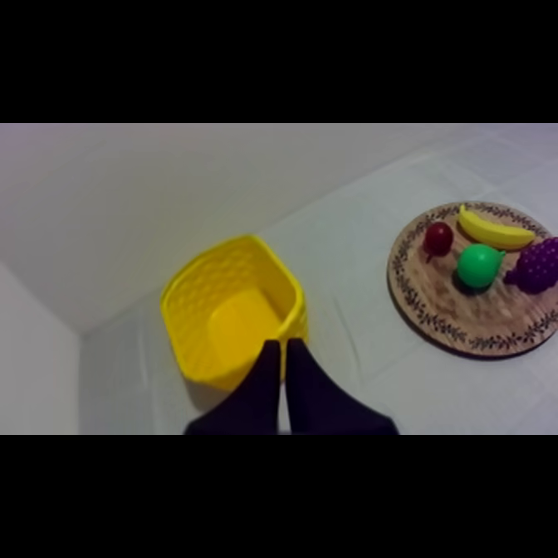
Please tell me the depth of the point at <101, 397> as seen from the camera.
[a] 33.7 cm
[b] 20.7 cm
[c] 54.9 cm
c
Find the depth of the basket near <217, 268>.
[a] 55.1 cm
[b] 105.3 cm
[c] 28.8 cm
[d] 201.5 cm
a
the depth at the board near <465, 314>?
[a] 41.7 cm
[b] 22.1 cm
a
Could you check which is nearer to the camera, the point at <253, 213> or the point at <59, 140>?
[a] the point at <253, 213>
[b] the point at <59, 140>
b
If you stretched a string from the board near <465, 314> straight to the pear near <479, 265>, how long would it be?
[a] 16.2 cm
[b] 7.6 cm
b
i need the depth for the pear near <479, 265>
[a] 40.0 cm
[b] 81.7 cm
a
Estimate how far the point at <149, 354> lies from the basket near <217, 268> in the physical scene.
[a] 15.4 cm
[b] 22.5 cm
b
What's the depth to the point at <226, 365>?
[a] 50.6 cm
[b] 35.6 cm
a
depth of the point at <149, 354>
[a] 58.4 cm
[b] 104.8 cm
a
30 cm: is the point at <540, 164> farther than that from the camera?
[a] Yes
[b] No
a
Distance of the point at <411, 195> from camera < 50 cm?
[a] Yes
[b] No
b
